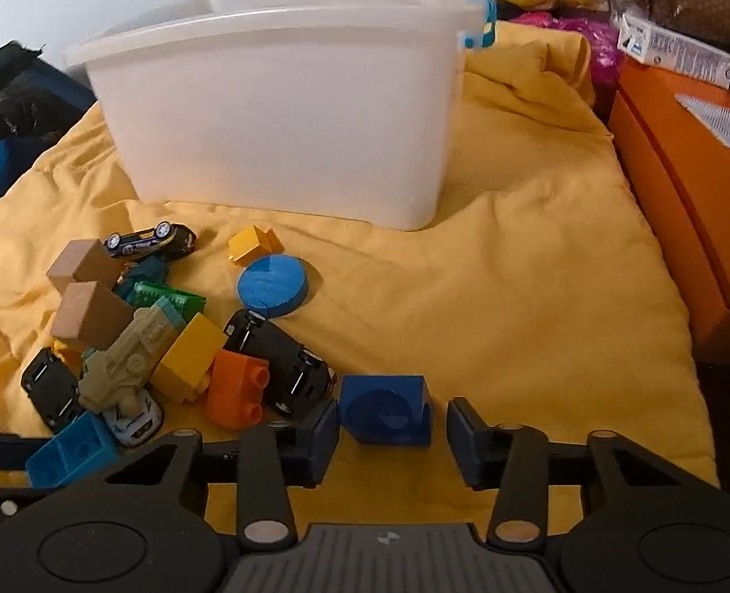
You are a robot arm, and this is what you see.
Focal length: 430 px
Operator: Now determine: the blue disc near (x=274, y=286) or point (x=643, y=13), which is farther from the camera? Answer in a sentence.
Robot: Point (x=643, y=13), it's more distant.
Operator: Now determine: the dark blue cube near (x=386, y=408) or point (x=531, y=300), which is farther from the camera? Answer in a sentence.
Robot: Point (x=531, y=300), it's more distant.
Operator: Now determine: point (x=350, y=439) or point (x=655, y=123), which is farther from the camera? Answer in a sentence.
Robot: Point (x=655, y=123), it's more distant.
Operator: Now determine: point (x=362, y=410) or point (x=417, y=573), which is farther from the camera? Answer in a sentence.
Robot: Point (x=362, y=410), it's more distant.
